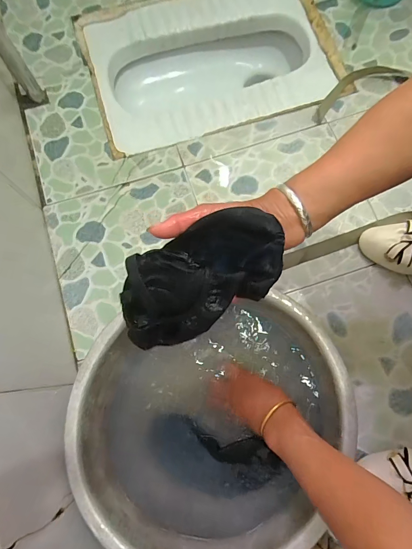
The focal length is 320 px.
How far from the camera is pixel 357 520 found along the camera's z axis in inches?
9.92

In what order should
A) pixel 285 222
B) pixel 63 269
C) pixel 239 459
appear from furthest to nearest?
pixel 63 269
pixel 239 459
pixel 285 222

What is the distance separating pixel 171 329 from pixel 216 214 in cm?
12.3

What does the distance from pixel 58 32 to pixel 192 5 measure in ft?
1.008

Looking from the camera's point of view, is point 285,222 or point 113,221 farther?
point 113,221

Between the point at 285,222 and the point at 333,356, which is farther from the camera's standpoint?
the point at 333,356

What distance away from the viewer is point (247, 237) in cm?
29.9

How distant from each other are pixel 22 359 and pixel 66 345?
0.071m

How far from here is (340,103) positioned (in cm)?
66.7

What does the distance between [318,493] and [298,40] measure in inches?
36.81

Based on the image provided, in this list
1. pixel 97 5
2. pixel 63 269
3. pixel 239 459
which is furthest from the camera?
pixel 97 5

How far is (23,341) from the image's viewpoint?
50.6 centimetres

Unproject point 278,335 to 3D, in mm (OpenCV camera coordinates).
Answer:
(106, 90, 469)

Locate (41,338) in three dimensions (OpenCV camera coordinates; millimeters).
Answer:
(-270, 106, 527)

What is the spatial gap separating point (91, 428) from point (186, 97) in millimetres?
684

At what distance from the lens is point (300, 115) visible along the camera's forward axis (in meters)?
0.662

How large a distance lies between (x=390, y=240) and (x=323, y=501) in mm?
417

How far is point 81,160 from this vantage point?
65.4cm

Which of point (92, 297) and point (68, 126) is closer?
point (92, 297)

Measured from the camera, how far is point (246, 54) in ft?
2.747

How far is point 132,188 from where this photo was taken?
631mm

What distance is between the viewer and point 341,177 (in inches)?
11.57

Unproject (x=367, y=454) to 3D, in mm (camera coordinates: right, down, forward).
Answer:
(243, 271, 471)
